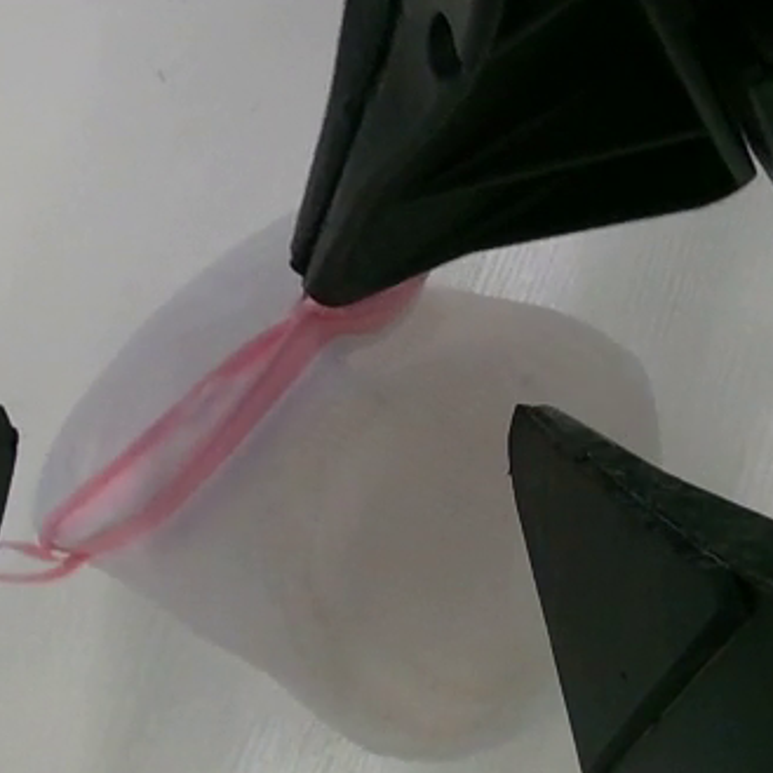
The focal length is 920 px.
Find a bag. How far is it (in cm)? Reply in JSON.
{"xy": [278, 464], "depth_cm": 38.7}
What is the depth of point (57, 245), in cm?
43.3
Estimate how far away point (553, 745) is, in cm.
34.1
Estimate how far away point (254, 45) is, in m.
0.45
